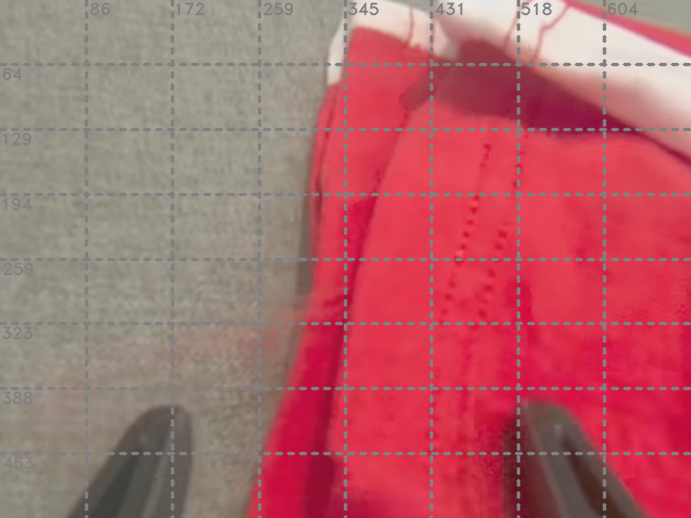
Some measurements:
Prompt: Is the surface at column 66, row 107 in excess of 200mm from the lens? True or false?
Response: False

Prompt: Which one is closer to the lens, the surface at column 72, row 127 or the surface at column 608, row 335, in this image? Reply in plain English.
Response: The surface at column 608, row 335 is closer.

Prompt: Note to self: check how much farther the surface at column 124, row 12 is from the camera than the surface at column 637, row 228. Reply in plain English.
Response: 42mm more distance.

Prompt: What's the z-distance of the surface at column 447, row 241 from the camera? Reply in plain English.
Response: Estimated at 111mm.

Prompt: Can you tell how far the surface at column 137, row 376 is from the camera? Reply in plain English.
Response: It's roughly 104mm from the lens.

